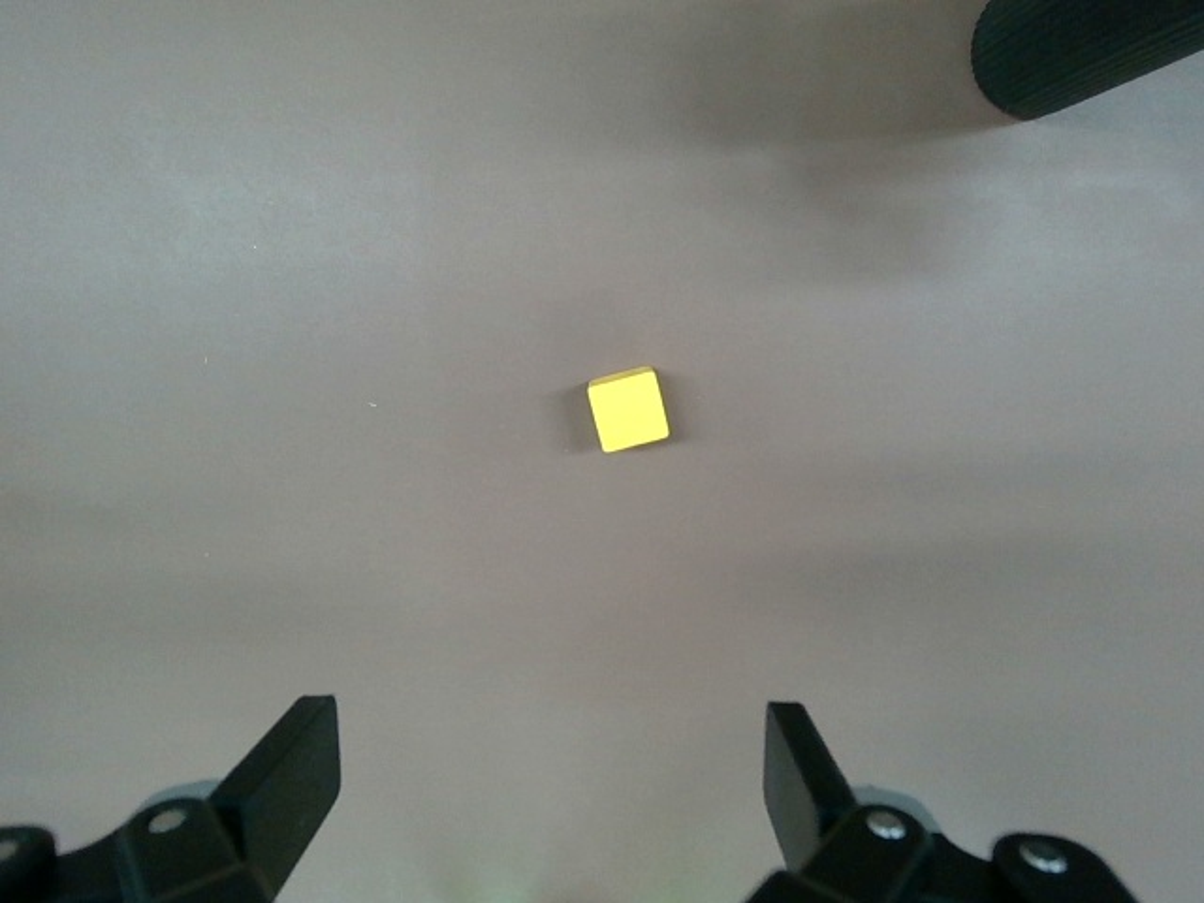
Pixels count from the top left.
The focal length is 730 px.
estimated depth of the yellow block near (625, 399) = 518 mm
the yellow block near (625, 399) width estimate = 48 mm
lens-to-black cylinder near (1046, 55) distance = 439 mm
